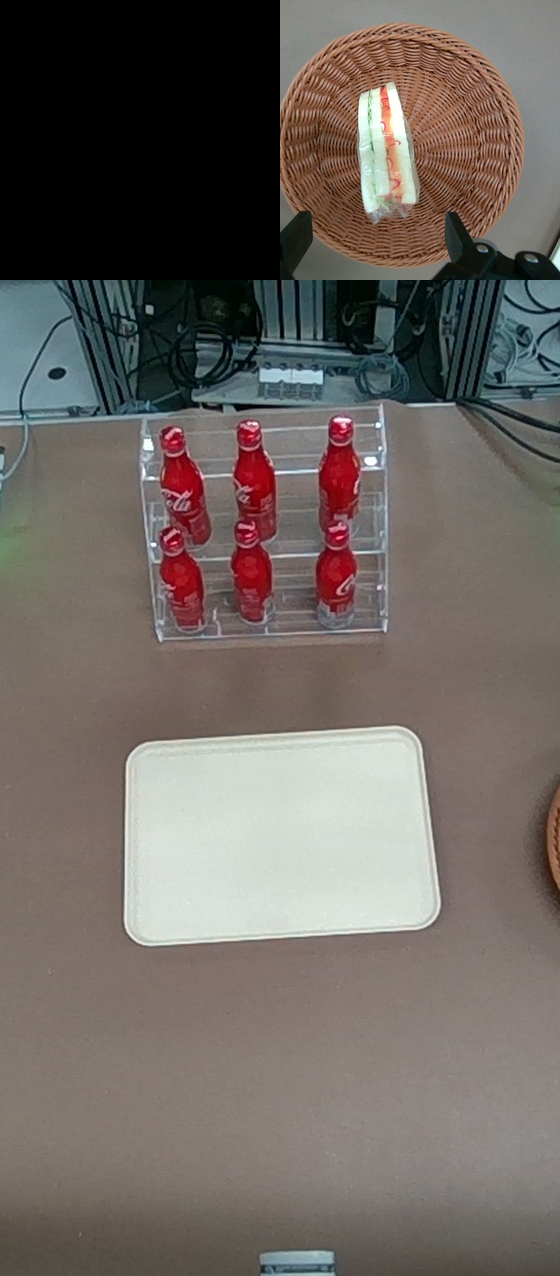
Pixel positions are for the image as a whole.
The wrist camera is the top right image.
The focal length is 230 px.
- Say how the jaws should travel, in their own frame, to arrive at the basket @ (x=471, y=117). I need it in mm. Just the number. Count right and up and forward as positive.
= [+112, +63, +149]
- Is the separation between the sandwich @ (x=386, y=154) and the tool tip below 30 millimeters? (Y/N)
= N
